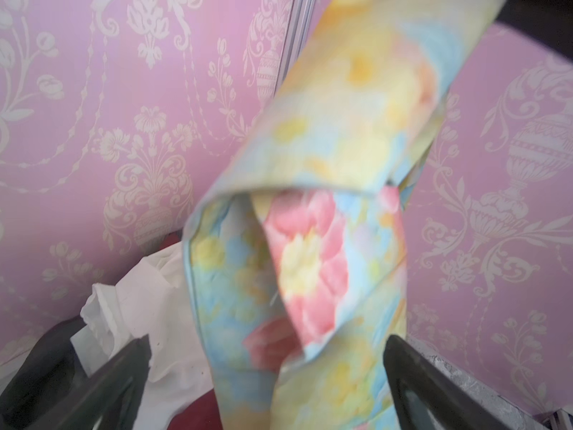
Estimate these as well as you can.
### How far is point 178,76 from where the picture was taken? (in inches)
Depth: 14.3 in.

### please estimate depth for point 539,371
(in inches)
Close to 19.8 in.

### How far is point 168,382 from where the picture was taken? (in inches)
Its depth is about 10.3 in.

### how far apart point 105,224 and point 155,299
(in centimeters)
That's roughly 17.1 cm.

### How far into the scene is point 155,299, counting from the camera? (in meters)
Close to 0.287 m.

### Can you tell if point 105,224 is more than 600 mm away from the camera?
no

